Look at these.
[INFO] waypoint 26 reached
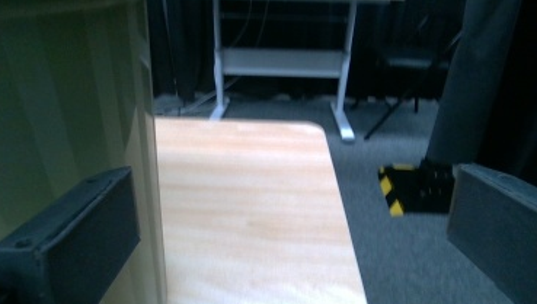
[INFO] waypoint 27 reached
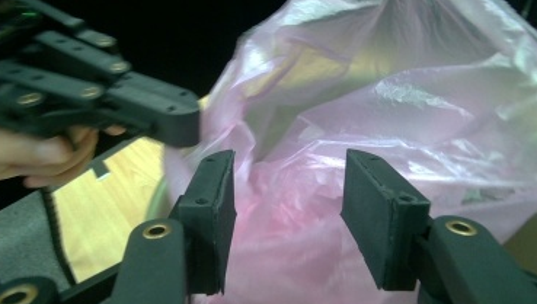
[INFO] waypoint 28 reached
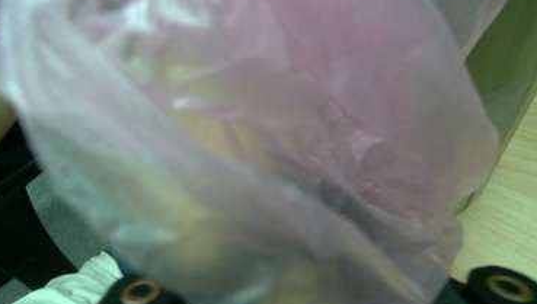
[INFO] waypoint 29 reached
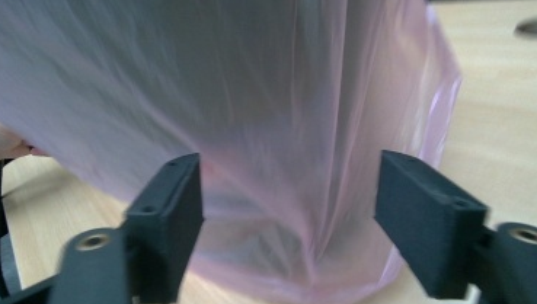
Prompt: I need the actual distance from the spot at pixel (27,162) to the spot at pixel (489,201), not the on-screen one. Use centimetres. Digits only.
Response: 58.4

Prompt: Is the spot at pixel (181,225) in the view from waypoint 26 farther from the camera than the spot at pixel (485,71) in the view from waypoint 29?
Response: No

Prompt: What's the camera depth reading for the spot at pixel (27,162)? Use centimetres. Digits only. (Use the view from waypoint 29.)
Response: 47.9

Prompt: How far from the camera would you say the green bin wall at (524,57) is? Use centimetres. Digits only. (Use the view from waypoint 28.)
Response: 12.1

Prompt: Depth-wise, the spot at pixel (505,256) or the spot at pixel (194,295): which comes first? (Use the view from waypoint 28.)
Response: spot at pixel (194,295)

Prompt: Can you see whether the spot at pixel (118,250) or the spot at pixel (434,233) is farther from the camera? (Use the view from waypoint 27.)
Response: spot at pixel (118,250)

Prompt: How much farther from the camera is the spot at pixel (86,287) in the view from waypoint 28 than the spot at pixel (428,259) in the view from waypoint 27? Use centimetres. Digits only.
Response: 29.8

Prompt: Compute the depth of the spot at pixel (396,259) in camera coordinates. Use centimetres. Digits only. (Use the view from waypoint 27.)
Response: 7.5

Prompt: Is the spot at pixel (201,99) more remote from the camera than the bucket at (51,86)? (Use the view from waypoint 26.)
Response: Yes

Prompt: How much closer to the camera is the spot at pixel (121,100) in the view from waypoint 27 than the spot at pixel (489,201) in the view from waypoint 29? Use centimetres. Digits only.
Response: 6.3

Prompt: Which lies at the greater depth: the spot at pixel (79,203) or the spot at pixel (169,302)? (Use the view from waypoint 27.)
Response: spot at pixel (79,203)

